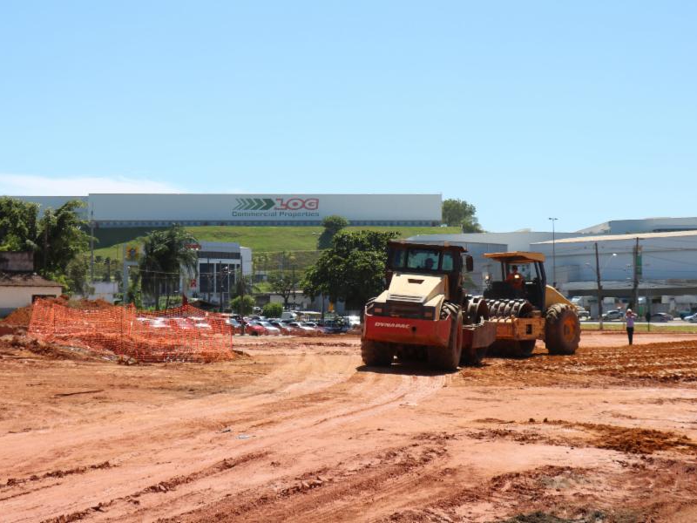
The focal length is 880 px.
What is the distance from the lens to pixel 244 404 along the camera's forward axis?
16705 millimetres

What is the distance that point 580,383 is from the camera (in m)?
21.7

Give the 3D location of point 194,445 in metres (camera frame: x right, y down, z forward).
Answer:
(-2.08, 2.49, 11.90)

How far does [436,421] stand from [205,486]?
6015 mm

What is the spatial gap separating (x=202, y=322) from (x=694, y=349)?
23912 millimetres

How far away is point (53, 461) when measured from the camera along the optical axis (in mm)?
10881

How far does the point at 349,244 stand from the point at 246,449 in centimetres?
6802

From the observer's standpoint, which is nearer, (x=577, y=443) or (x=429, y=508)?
(x=429, y=508)

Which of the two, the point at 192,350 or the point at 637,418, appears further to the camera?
the point at 192,350

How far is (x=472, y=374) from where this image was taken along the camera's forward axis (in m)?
23.0

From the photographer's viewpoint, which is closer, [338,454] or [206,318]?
[338,454]

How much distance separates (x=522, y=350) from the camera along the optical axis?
29.8 metres

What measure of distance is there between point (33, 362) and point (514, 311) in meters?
14.7

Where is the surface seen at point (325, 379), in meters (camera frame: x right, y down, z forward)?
(-0.57, 2.92, 21.82)

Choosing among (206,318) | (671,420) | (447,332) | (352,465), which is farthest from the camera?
(206,318)

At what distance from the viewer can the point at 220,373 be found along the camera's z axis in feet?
75.7

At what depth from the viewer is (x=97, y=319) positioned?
3342cm

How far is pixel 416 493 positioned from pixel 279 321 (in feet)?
181

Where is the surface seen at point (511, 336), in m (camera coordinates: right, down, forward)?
(5.14, 2.37, 27.82)

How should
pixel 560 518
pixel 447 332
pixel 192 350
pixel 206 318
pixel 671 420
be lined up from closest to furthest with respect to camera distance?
pixel 560 518 < pixel 671 420 < pixel 447 332 < pixel 192 350 < pixel 206 318

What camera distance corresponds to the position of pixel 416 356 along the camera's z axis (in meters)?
24.4

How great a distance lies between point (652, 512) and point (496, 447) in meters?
3.20

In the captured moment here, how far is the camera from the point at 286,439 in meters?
12.4
